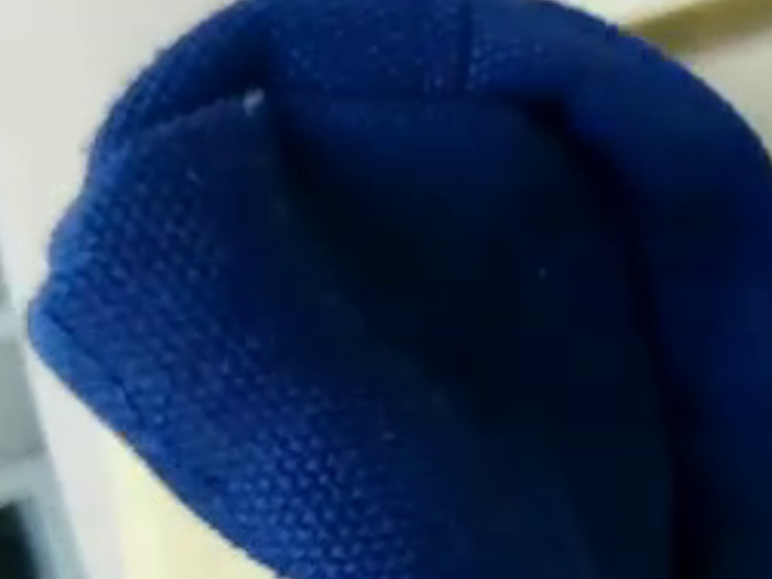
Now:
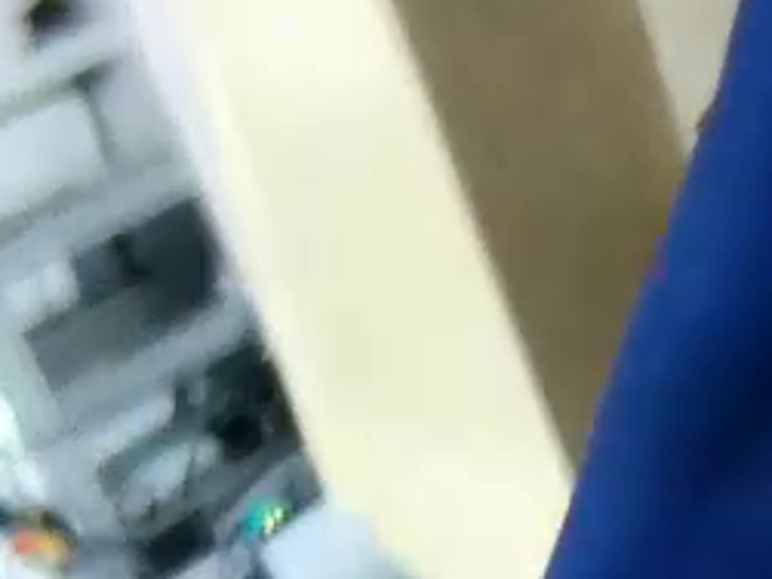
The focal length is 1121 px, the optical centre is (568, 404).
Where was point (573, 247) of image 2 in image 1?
hidden
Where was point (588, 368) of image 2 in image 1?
out of view
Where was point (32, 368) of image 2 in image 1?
out of view
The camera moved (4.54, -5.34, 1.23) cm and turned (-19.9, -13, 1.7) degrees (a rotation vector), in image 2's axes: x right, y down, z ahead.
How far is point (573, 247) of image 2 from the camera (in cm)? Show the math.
In image 1: hidden, so can't triangulate
Depth by eye ≈ 30.2 cm
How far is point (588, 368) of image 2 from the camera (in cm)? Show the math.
In image 1: out of view, so can't triangulate
Depth by eye ≈ 31.2 cm
